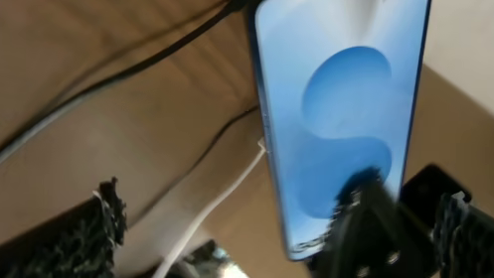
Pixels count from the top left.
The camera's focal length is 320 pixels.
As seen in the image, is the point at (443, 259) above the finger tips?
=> No.
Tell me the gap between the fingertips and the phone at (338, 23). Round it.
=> The phone at (338, 23) is 7 centimeters away.
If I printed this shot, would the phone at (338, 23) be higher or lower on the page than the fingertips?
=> In the shot, the phone at (338, 23) appears higher than the fingertips.
